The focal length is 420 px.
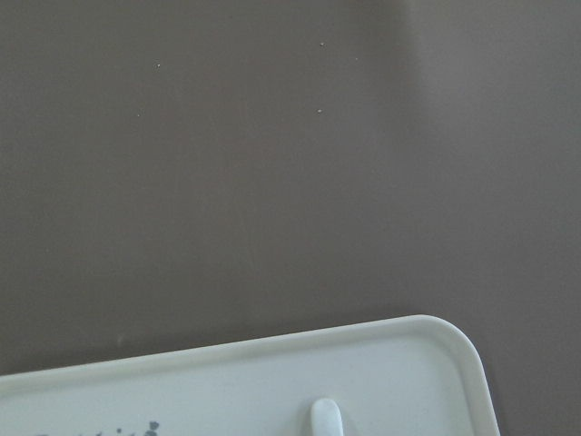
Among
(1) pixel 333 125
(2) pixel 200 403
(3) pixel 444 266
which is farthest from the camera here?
(1) pixel 333 125

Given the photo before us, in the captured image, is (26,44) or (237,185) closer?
(237,185)

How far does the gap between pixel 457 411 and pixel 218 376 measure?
0.469ft

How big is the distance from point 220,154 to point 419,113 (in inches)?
5.83

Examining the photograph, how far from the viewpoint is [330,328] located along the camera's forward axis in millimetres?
255

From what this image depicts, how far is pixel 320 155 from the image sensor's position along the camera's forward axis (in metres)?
0.297

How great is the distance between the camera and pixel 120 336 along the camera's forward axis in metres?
0.257

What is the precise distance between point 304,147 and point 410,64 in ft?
0.354

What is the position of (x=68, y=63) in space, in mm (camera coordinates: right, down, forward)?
(-164, -116, 311)

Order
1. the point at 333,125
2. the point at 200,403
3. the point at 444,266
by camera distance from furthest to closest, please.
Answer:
the point at 333,125, the point at 444,266, the point at 200,403

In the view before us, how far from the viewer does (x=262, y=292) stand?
0.268 meters

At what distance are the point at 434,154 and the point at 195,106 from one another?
174 millimetres

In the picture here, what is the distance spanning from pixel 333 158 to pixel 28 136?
21.3cm

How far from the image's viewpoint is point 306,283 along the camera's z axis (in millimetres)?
271

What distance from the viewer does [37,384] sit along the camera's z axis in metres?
0.243

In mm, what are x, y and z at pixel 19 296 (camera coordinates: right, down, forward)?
(-169, 47, 262)

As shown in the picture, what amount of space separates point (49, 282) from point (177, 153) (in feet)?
0.379

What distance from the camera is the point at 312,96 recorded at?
310 millimetres

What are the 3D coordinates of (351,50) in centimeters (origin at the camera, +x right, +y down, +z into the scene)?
(4.7, -13.0, 32.3)

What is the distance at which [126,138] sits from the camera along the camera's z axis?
295mm

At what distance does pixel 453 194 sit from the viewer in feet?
0.957

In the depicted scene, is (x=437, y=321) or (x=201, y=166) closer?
(x=437, y=321)
